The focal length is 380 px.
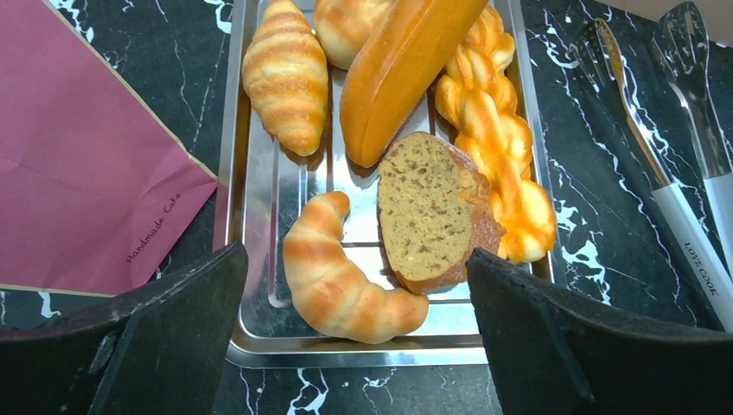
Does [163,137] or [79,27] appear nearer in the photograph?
[163,137]

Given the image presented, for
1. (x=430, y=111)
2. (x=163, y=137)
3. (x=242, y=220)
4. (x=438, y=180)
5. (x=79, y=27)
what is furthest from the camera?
(x=79, y=27)

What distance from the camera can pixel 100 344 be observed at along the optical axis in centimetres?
6.6

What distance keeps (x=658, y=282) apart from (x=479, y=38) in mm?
236

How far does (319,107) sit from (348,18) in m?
0.072

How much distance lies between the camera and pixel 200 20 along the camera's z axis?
0.341 m

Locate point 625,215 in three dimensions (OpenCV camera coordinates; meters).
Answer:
(0.210, 0.004, 0.292)

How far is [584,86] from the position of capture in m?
0.322

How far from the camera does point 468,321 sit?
0.890 feet

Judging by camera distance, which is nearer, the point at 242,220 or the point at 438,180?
the point at 438,180

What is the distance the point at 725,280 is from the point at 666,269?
3.2cm

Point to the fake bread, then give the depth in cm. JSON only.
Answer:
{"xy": [392, 82], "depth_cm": 25.4}

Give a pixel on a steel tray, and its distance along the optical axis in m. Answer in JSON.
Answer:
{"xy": [260, 208], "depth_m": 0.293}

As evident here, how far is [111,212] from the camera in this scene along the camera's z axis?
212mm

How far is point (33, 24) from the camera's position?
13.1 centimetres

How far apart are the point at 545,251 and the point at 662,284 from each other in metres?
0.103

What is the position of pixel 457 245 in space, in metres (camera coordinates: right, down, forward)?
(0.061, 0.021, 0.233)

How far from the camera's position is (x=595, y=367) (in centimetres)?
6.7

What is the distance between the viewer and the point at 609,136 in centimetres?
31.0
